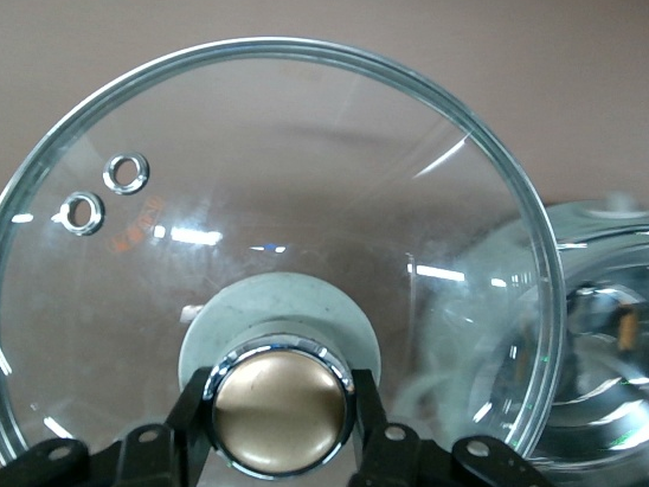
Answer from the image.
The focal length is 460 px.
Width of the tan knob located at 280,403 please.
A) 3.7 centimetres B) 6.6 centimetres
A) 3.7 centimetres
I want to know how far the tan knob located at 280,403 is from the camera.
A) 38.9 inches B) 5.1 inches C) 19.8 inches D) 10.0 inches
B) 5.1 inches
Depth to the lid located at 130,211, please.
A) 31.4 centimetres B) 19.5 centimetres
B) 19.5 centimetres
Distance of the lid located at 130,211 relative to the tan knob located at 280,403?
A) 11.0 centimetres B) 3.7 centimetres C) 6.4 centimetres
A) 11.0 centimetres
